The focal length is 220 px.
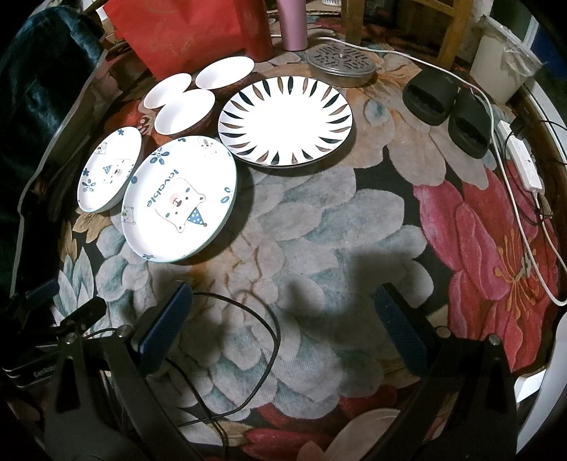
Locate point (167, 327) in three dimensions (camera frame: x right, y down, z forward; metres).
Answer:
(-0.048, 0.044, 0.077)

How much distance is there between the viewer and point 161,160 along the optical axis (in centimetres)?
29.4

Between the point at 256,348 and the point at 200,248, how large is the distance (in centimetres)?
13.0

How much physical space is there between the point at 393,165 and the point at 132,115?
57.2 cm

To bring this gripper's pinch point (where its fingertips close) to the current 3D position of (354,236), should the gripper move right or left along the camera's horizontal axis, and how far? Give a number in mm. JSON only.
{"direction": "right", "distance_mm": 89}

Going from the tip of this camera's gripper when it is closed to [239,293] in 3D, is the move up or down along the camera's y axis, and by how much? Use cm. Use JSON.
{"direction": "down", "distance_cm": 4.2}

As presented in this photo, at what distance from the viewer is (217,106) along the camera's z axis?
349mm

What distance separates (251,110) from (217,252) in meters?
0.236

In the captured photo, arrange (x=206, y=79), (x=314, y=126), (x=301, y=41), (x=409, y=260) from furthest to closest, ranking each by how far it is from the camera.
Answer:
(x=301, y=41) > (x=206, y=79) > (x=314, y=126) > (x=409, y=260)

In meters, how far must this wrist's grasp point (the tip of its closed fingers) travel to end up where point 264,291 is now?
0.121

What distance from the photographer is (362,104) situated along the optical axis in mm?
317

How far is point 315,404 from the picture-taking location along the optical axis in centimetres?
18.9

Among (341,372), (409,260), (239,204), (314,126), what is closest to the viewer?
(341,372)

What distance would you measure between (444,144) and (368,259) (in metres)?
0.260

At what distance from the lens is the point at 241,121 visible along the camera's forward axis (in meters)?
0.316

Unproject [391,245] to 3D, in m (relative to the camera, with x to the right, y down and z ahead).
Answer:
(0.136, 0.024, 0.241)

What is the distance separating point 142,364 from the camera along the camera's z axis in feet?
0.181

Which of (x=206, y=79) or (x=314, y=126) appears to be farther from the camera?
(x=206, y=79)

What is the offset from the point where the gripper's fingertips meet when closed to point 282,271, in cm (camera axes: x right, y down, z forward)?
(0.2, 1.5, 11.8)

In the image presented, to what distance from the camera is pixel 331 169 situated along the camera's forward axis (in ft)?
0.925

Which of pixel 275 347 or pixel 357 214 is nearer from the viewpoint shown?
pixel 275 347

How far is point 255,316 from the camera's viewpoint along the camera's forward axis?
0.233 metres

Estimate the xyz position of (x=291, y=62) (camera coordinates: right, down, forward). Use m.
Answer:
(0.026, -0.357, 0.377)

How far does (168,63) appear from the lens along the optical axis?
344 mm

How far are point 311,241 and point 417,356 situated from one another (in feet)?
0.651

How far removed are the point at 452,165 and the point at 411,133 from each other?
89mm

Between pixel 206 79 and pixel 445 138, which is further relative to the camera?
pixel 206 79
